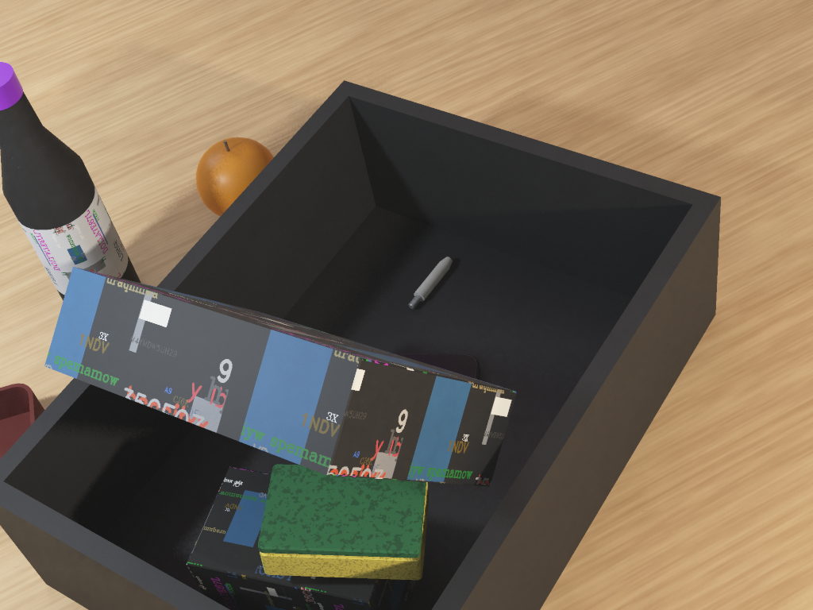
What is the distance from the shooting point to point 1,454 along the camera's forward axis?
0.928 m

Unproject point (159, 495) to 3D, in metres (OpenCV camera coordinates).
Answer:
(-0.171, 0.132, 0.883)

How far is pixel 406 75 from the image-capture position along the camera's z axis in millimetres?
1135

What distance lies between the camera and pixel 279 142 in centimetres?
110.4

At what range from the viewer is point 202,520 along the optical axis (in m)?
0.864

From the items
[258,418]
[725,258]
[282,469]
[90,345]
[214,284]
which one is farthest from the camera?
[725,258]

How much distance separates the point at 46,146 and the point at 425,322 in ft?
0.973

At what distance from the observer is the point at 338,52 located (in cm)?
117.1

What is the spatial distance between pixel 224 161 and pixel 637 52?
14.73 inches

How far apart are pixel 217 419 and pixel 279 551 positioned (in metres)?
0.108

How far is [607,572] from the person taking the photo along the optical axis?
797 millimetres

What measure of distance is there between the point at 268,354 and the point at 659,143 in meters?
0.510

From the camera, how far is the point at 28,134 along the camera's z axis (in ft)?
2.836

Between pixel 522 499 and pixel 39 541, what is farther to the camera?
pixel 39 541

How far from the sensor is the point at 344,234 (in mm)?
1005

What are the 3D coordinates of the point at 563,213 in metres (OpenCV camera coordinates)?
(0.111, -0.065, 0.903)

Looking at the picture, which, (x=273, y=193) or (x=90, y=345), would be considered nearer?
(x=90, y=345)
